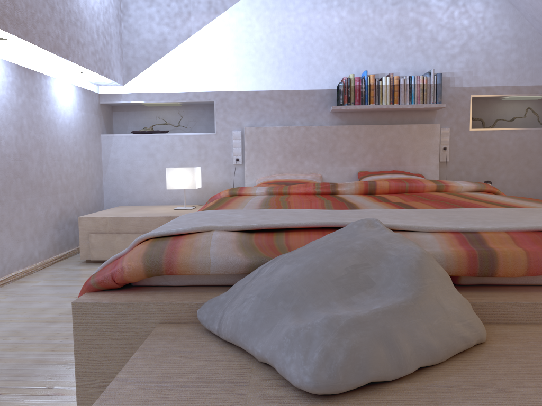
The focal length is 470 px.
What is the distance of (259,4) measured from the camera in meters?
4.00

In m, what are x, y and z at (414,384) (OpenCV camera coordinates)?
(0.25, 0.31, 0.81)

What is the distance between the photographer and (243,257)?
47.3 inches

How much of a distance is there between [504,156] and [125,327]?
380 cm

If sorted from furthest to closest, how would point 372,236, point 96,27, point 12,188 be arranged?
point 96,27 > point 12,188 > point 372,236

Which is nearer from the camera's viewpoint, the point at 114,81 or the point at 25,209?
the point at 25,209

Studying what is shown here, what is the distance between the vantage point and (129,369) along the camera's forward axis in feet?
2.91

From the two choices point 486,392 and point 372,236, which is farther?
point 372,236

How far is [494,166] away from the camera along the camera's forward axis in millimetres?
4042

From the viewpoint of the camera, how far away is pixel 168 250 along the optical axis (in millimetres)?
1234

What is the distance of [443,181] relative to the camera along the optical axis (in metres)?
3.11

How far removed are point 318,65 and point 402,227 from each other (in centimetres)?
298

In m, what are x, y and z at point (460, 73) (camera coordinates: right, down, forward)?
(1.61, -1.10, 3.99)

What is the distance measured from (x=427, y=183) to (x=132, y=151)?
8.32 feet

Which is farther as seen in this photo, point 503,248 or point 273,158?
point 273,158

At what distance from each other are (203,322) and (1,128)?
228cm

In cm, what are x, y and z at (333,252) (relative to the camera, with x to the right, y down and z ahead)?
(14, 11, 105)

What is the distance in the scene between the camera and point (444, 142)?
13.2 feet

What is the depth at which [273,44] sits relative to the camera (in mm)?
4025

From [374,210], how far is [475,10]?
3.05 meters

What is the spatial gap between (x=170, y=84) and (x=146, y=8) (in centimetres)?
68

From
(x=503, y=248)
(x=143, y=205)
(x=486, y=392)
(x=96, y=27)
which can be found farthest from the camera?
(x=143, y=205)

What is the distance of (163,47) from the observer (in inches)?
160
